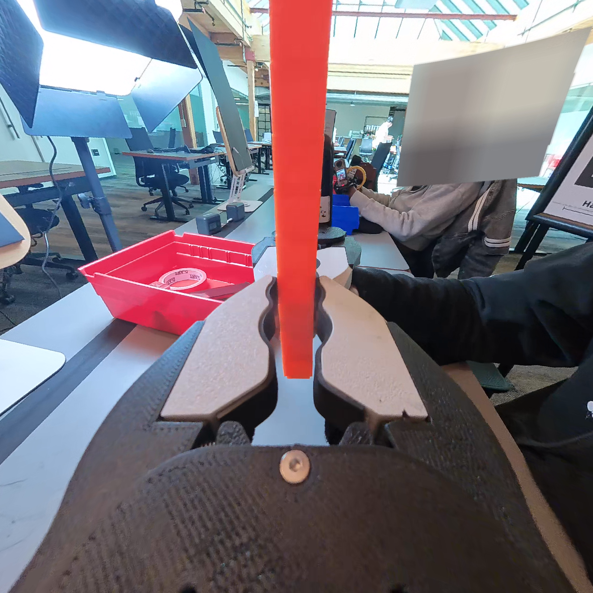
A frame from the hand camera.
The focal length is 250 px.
Operator: What's the distance from my viewpoint to point (39,143) in meters? Use a full sentence.
Robot: From the viewpoint of this photo, point (39,143) is 4.0 m away.
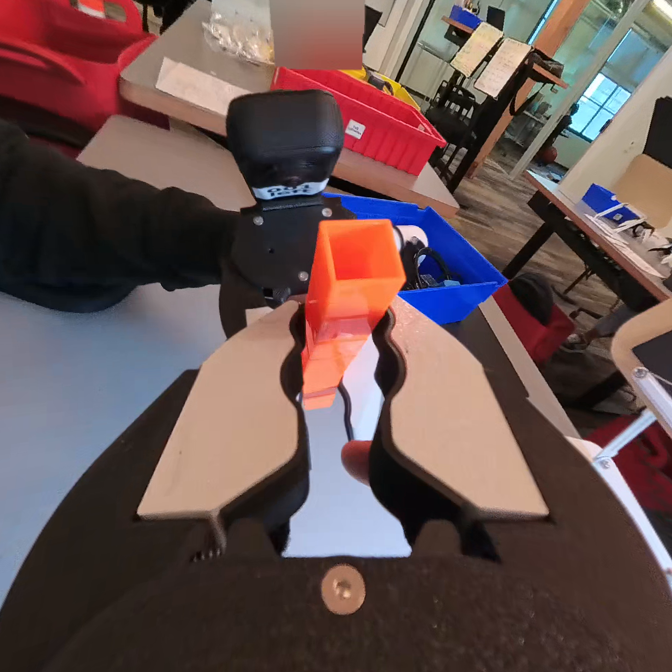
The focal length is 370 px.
Operator: What's the distance from my viewpoint to point (562,297) in meters? Use a full sentence.
Robot: From the viewpoint of this photo, point (562,297) is 3.0 m away.
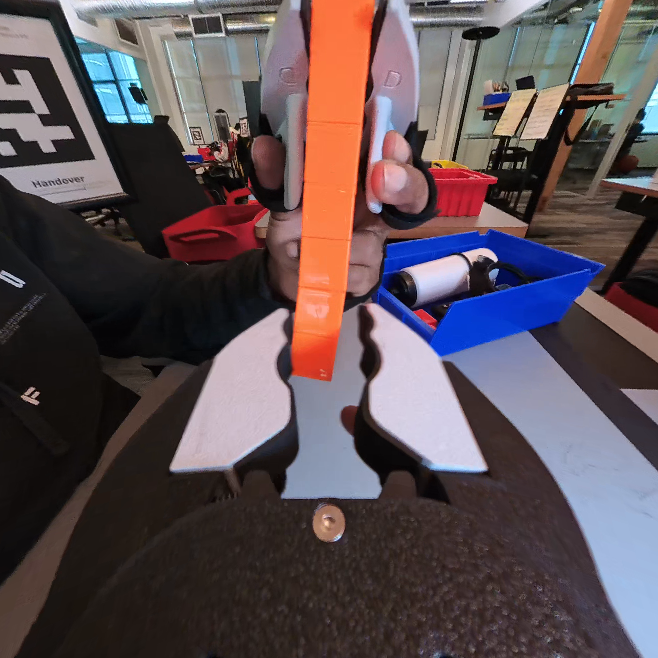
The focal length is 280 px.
Operator: What's the distance from my viewpoint to point (550,425) in meters? Use a full sentence.
Robot: From the viewpoint of this photo, point (550,425) is 0.3 m away.
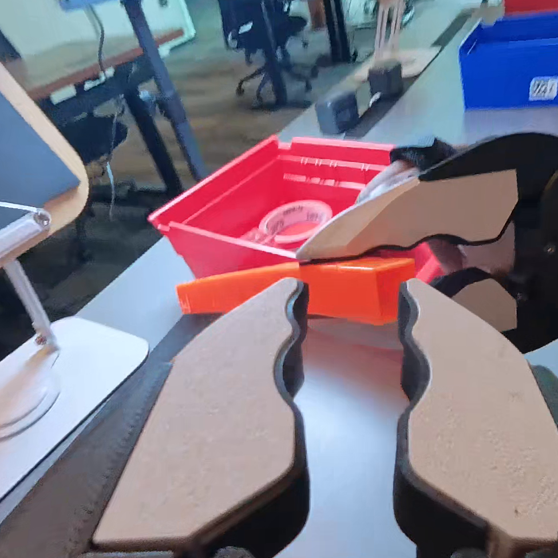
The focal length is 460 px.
Operator: What's the distance from my viewpoint to point (328,124) in meters? Use a full sentence.
Robot: From the viewpoint of this photo, point (328,124) is 0.9 m away.
